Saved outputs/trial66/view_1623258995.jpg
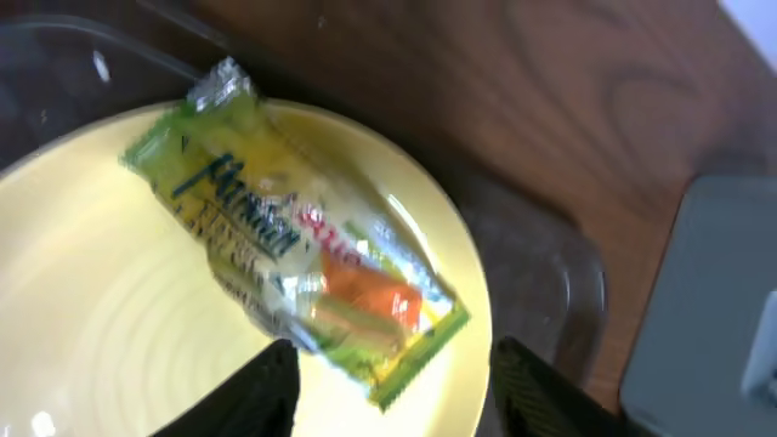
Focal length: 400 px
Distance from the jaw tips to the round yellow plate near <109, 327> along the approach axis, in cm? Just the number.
2.8
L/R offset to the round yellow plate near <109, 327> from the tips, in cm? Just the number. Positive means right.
-9.1
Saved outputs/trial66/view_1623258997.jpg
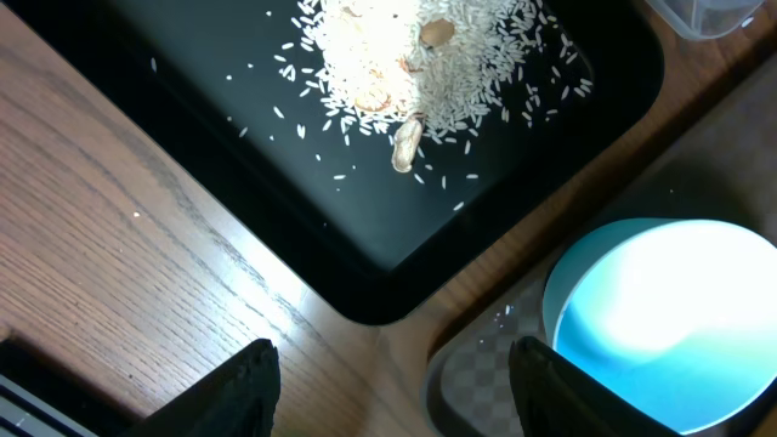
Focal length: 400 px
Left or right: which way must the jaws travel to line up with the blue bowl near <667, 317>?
right
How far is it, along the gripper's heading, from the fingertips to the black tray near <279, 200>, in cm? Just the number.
12.8
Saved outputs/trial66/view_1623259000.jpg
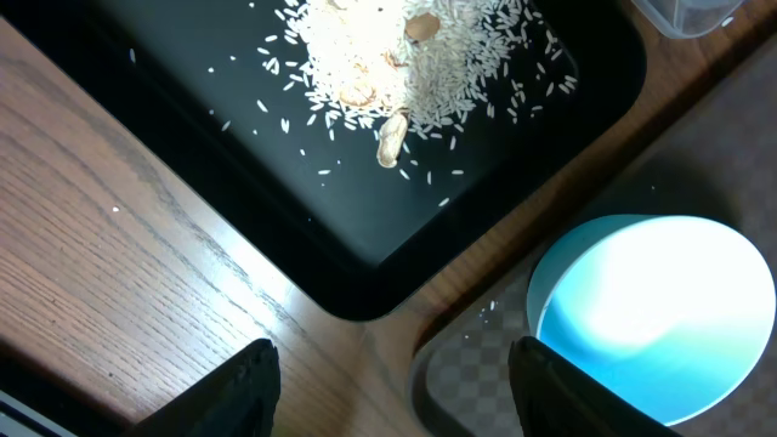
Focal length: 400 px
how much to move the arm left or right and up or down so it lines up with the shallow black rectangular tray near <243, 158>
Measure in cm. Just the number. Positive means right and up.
-7.8, +0.9
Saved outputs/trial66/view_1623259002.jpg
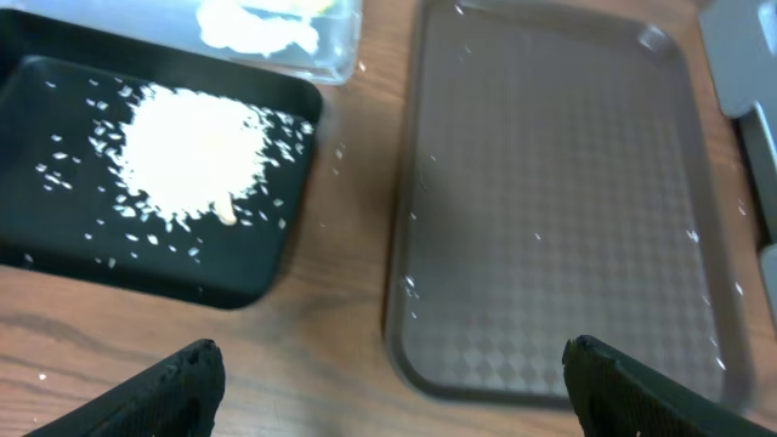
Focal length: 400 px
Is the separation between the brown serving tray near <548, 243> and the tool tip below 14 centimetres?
No
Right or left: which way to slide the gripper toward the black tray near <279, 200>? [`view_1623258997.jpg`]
left
